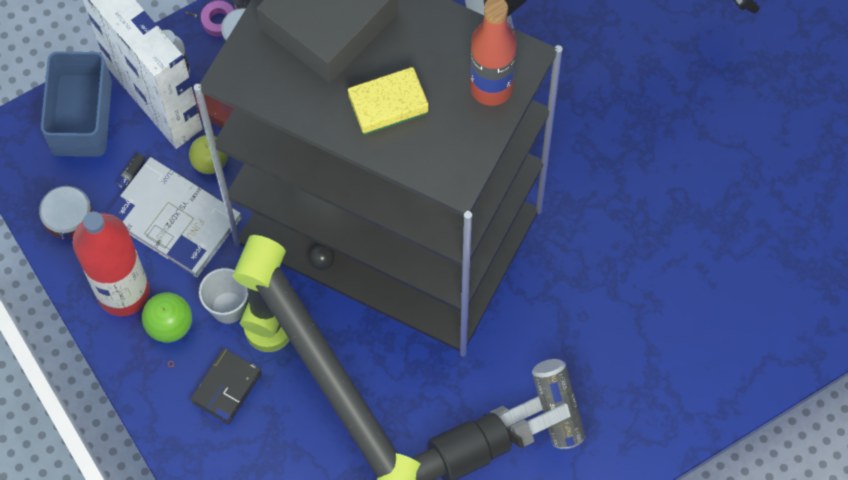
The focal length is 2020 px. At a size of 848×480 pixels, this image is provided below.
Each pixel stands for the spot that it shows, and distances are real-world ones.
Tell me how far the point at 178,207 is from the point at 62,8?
1066mm

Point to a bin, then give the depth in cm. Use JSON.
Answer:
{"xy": [76, 103], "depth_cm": 346.0}

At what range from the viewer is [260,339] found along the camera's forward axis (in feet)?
10.724

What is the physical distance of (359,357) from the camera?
10.804 ft

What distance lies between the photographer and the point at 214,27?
3.494 metres

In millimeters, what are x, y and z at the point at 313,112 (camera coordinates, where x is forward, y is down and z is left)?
(2792, -177, 153)

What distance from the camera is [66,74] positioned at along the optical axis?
11.409 feet

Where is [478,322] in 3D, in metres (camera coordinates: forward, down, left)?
(3.302, 0.135, -0.089)

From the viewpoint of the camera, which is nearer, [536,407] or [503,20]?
[503,20]

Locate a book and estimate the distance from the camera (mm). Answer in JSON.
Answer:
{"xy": [173, 216], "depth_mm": 3362}

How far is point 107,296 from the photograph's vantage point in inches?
127.38

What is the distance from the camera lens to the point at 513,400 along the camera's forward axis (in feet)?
10.710

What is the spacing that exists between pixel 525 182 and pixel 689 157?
38.1 cm

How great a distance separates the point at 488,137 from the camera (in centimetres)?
277.6

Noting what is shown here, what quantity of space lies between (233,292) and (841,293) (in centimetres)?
100.3

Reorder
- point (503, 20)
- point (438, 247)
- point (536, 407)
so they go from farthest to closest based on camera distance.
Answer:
1. point (536, 407)
2. point (438, 247)
3. point (503, 20)

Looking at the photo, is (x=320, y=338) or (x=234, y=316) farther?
(x=234, y=316)

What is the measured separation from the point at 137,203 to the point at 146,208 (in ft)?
0.059

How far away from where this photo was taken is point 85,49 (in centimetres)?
423.8
